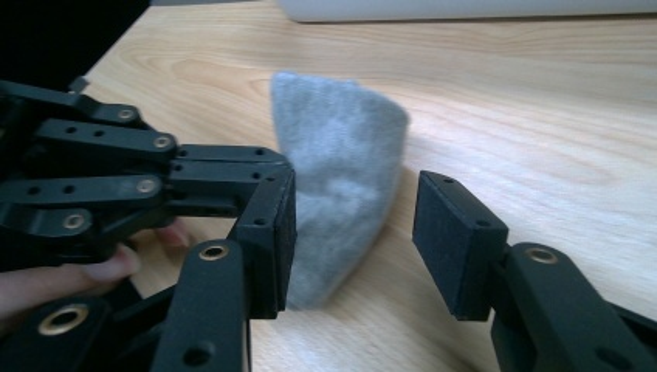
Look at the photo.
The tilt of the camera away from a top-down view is 41°.
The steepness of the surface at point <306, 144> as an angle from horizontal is 42°.
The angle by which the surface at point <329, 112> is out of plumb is 47°.
